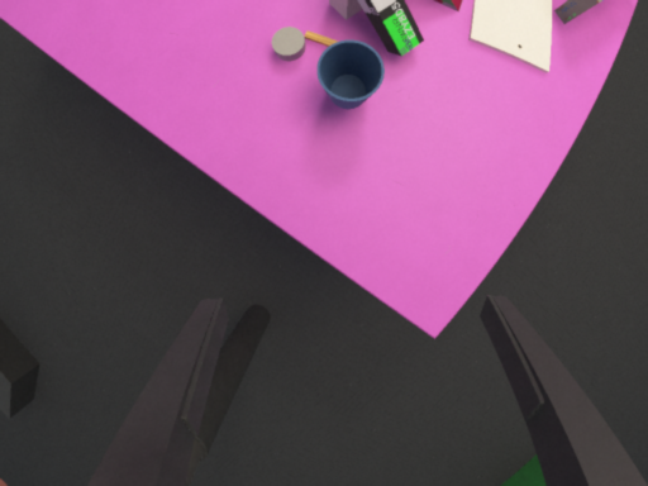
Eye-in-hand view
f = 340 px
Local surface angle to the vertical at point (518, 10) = 90 deg
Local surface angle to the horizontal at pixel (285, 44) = 0 deg
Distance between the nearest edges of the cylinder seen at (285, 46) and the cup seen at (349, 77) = 5.2 cm
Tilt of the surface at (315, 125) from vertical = 90 deg
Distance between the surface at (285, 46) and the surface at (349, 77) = 9.3 cm
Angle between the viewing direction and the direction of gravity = 11 deg
